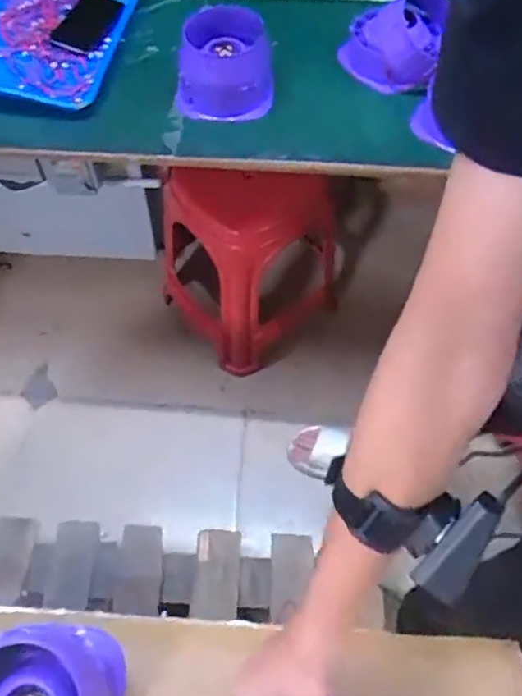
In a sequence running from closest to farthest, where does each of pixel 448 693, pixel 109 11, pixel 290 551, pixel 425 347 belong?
1. pixel 425 347
2. pixel 448 693
3. pixel 109 11
4. pixel 290 551

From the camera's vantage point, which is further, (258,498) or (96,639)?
(258,498)

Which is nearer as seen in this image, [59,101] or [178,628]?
[178,628]

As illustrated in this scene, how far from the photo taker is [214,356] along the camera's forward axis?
1.470 metres

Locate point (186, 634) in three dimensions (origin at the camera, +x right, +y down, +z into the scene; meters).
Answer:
(-0.075, 0.283, 0.614)

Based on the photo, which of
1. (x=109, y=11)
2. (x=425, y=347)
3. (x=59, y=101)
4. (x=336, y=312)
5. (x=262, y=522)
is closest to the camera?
(x=425, y=347)

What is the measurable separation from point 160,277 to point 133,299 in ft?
0.348

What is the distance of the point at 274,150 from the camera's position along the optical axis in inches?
31.72

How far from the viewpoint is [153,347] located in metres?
1.503

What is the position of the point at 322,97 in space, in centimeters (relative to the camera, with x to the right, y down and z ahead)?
(9.2, -37.3, 88.6)

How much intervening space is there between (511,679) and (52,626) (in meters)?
0.436

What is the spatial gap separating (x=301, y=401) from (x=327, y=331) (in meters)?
0.211

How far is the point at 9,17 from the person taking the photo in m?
0.897

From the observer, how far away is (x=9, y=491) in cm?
131.0

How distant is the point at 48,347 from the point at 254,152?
890 mm

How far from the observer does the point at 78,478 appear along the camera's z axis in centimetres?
136.0

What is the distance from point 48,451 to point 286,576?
610 mm

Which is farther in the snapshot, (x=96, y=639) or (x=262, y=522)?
(x=262, y=522)

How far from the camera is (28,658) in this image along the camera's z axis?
531 millimetres

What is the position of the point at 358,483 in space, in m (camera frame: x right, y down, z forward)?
(0.061, 0.084, 0.389)

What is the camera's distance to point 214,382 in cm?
144.9

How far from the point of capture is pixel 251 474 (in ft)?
4.489

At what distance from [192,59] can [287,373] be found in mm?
836
